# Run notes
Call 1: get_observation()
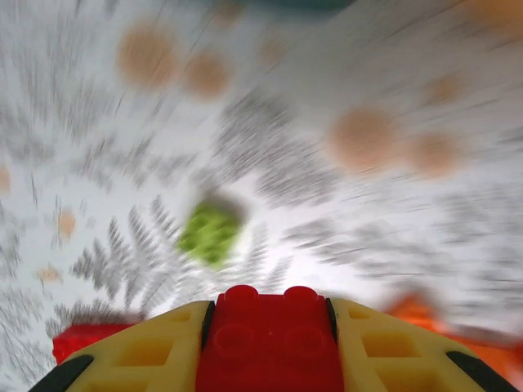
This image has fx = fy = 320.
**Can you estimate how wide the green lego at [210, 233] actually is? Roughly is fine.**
32 mm

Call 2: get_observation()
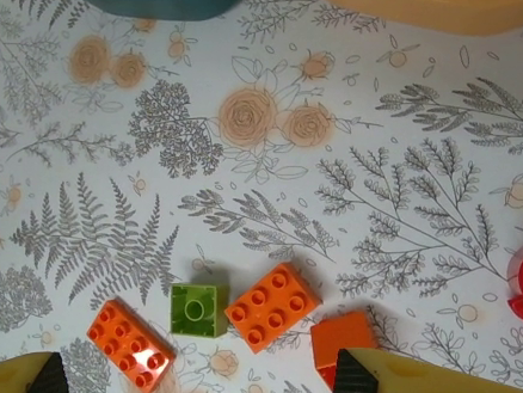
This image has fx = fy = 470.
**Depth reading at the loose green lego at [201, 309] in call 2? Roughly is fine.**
295 mm

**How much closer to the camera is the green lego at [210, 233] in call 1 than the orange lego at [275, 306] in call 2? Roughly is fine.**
77 mm

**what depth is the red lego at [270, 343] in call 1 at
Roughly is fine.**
76 mm

